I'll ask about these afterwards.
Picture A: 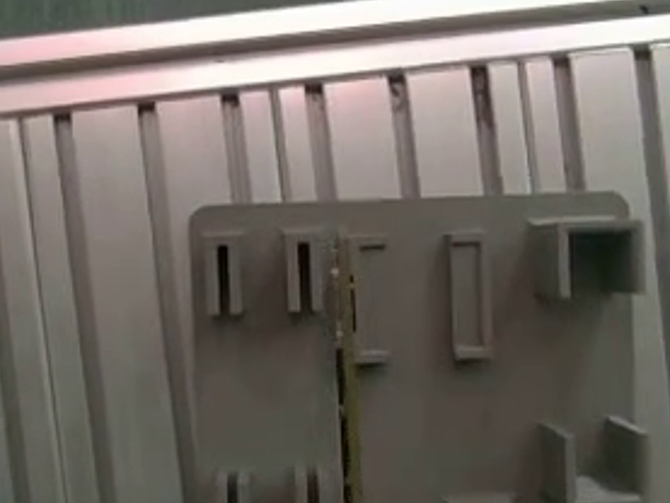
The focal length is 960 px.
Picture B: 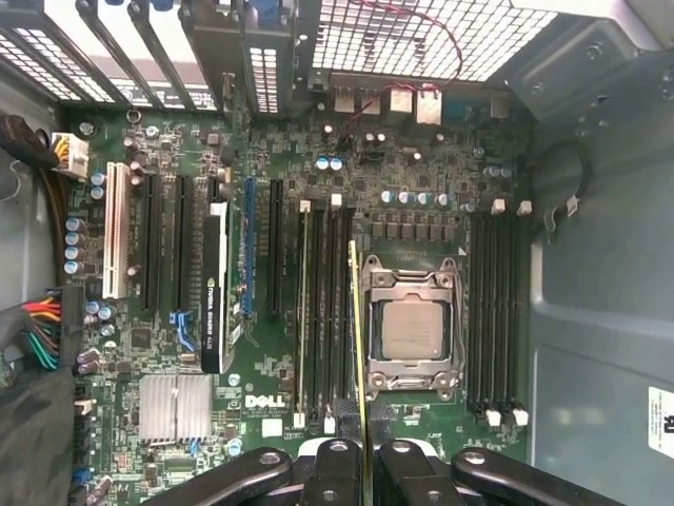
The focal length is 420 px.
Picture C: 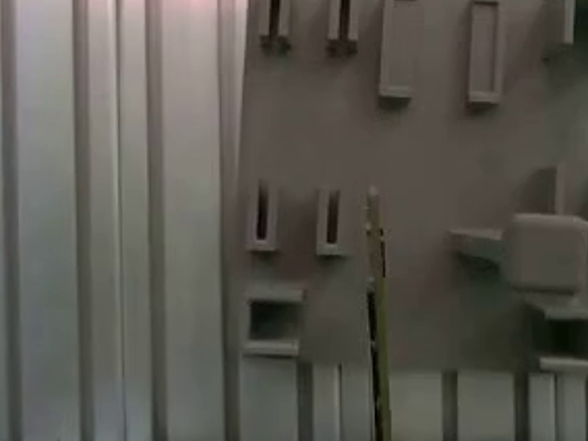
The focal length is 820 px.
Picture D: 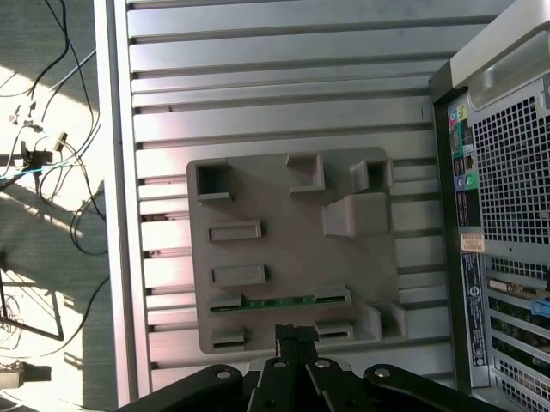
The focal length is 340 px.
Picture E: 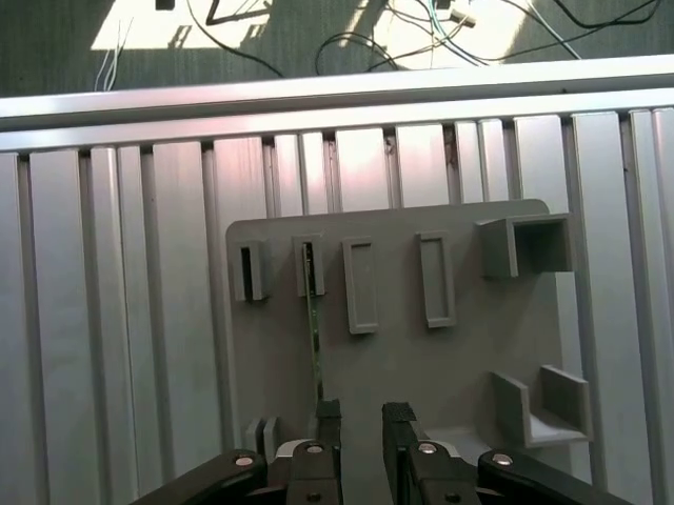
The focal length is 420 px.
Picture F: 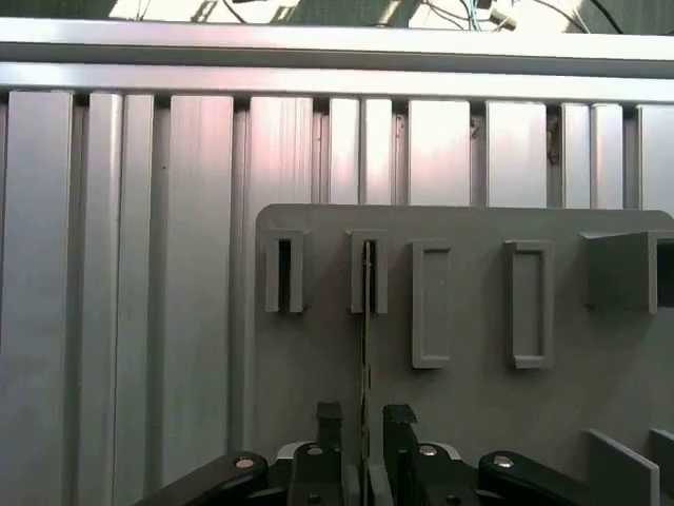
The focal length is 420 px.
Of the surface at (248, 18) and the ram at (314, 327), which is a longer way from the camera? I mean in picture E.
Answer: The surface at (248, 18), it's more distant.
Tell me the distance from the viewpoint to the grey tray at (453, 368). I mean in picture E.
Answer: 10.3 inches or so.
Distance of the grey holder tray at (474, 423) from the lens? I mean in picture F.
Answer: I'd estimate 7.8 inches.
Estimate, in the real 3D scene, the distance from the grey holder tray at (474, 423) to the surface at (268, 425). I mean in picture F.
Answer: They're about 3.8 inches apart.
